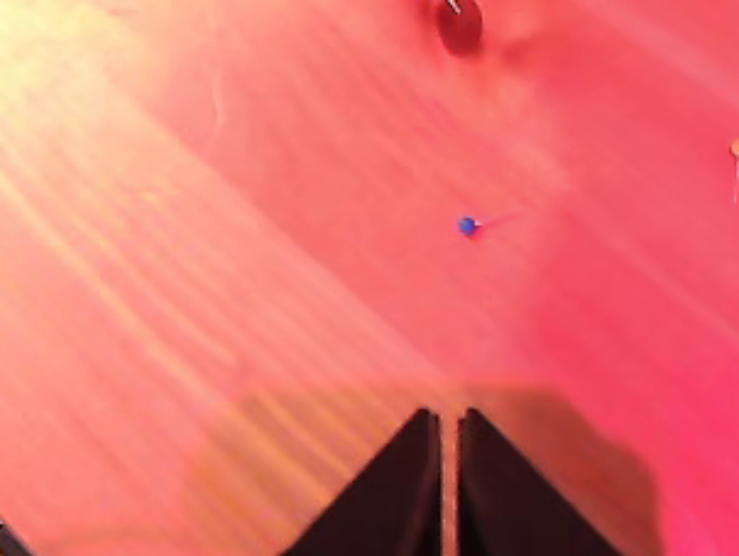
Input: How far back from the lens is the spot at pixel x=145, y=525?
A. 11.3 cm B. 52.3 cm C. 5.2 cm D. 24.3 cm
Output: D
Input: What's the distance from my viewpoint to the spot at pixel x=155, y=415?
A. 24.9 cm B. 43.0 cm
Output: A
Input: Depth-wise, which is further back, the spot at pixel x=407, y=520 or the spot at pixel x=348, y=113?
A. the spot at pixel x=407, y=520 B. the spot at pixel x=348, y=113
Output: B
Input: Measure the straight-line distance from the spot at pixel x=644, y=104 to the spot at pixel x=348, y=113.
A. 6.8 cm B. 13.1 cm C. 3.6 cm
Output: A
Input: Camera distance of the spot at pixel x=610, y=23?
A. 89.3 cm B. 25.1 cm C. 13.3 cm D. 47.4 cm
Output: B
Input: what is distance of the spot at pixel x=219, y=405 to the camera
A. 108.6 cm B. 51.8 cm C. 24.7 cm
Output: C
